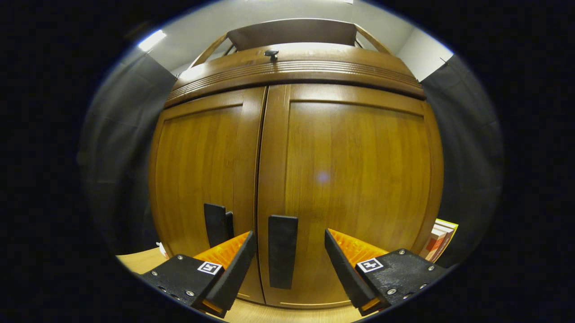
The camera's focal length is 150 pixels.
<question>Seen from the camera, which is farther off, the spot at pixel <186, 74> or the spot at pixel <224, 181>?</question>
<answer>spot at pixel <186, 74></answer>
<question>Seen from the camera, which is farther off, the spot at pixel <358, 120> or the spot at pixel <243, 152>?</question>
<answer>spot at pixel <243, 152></answer>
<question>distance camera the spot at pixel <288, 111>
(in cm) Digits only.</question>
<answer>18.1</answer>
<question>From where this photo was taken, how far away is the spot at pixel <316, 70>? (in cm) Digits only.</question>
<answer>18.3</answer>
